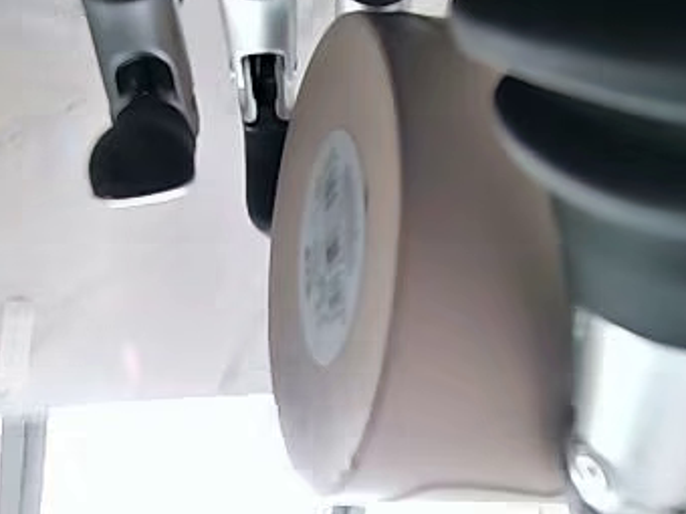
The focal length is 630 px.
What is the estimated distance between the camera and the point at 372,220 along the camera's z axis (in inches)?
3.54

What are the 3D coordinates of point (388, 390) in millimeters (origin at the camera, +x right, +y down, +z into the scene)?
(6, 18, 85)

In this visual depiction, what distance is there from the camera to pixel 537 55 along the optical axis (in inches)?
2.30

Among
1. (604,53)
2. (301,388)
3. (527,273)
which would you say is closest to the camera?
(604,53)

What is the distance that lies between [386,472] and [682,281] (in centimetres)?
4.8

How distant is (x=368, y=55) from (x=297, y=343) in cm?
5.0

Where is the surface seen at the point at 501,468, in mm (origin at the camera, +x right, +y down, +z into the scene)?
(23, 31, 92)

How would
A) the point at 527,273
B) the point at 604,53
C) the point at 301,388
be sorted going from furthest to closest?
the point at 301,388 > the point at 527,273 > the point at 604,53

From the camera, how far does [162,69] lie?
13.0 centimetres

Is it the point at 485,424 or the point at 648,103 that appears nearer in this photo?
the point at 648,103

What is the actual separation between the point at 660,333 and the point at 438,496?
0.159 ft

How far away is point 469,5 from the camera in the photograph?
0.064 metres

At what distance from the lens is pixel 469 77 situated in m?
0.085

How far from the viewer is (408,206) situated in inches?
3.33

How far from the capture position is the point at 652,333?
71 mm

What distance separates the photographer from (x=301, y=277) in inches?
4.42

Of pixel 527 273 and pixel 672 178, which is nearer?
pixel 672 178

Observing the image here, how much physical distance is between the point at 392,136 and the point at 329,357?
0.036m

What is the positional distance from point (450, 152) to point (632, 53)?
34 mm

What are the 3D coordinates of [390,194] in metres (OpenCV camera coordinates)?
(0.006, -0.009, 0.086)

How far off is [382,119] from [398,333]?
0.031m

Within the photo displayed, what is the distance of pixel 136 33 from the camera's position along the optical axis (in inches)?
4.92
